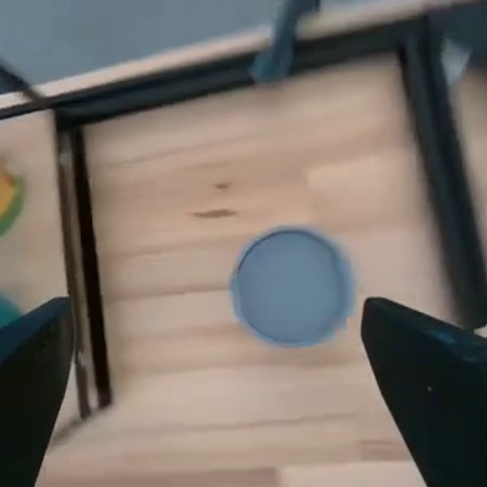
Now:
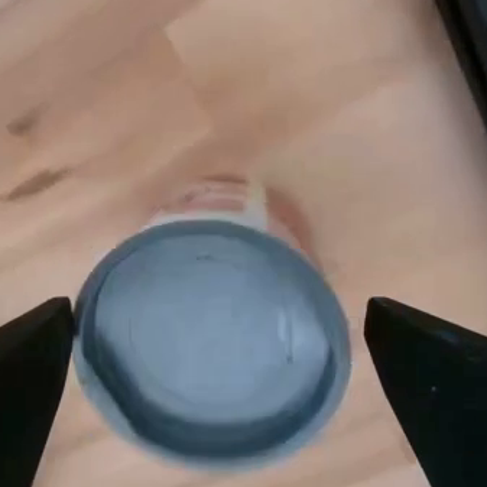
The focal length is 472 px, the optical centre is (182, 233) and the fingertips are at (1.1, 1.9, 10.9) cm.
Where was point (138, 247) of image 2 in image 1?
[266, 238]
